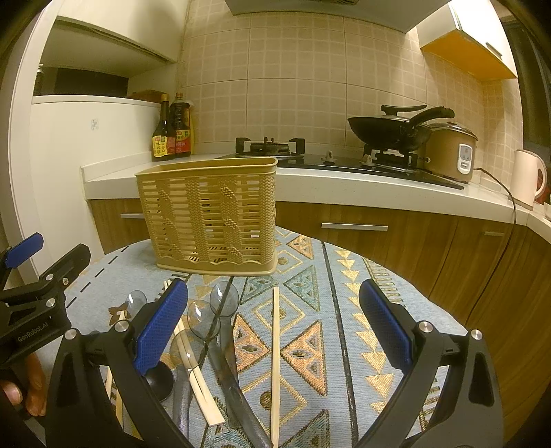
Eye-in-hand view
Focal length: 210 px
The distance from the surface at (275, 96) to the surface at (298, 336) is 929 mm.
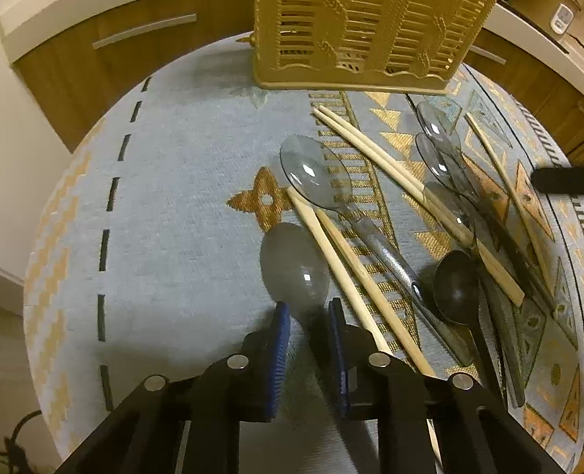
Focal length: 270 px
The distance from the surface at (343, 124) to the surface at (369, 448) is 201 mm.
